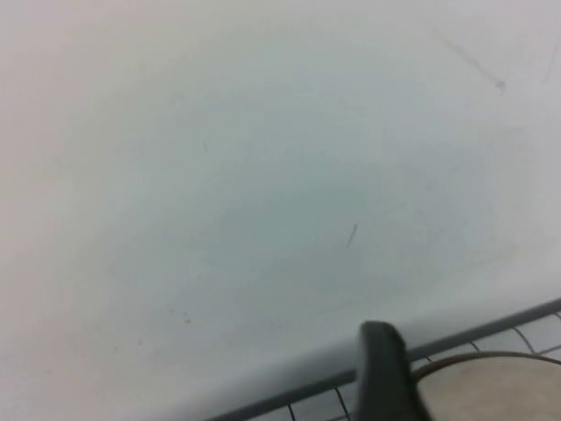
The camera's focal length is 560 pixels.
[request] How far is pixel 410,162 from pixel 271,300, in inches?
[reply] ~6.5 inches
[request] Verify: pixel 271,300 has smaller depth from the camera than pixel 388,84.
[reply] no
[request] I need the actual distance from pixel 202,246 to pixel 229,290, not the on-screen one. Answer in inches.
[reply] ~2.3 inches
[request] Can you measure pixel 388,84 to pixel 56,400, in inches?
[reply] ~15.2 inches
